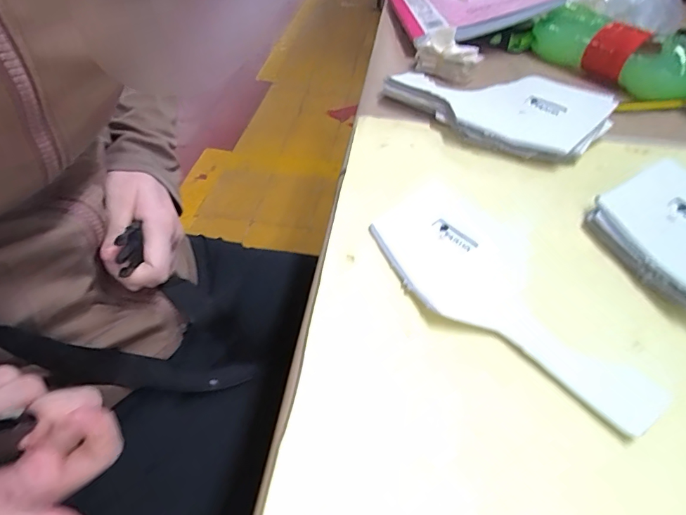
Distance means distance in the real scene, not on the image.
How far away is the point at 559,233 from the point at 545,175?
0.067 m

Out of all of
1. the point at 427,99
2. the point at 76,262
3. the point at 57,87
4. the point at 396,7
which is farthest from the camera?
the point at 396,7

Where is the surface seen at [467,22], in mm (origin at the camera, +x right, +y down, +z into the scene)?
(146, -280, 533)

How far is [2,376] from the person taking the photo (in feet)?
0.761

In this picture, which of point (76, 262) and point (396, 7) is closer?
point (76, 262)

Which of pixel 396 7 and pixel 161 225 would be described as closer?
pixel 161 225

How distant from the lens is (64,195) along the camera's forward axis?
0.276 meters

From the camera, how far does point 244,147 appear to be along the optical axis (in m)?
1.661

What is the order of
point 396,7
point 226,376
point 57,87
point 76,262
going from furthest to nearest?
1. point 396,7
2. point 226,376
3. point 76,262
4. point 57,87

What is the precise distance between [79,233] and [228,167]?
53.57 inches

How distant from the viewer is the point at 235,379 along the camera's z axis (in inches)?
15.52

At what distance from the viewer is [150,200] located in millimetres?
314

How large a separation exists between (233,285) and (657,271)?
0.353m

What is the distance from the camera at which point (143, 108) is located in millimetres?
349

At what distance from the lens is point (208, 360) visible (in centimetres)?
38.0

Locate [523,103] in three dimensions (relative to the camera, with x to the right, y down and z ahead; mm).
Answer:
(162, -140, 408)

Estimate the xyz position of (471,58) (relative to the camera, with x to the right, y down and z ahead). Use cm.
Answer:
(13.4, -21.0, 47.1)

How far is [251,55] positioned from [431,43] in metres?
1.880

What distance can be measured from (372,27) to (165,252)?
7.482ft

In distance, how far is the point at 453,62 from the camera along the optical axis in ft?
1.580

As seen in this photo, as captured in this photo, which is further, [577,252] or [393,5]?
[393,5]

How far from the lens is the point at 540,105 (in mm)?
397

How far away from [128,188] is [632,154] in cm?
42.1
